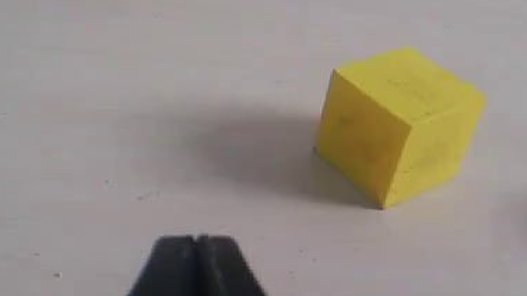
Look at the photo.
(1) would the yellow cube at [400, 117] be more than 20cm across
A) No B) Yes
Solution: A
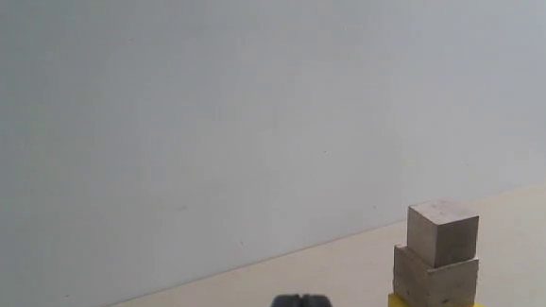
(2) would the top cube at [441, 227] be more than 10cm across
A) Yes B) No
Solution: B
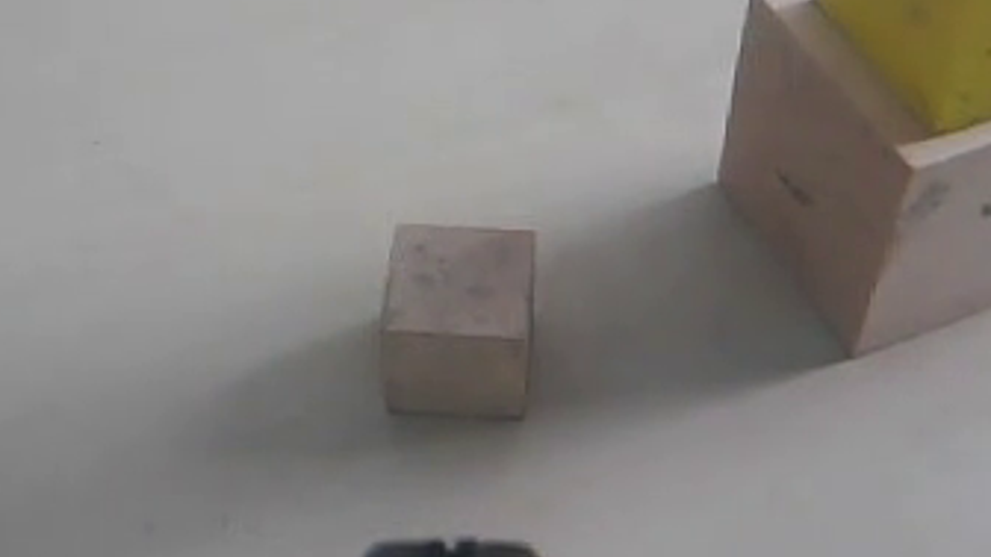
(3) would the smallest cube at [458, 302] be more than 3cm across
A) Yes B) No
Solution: A
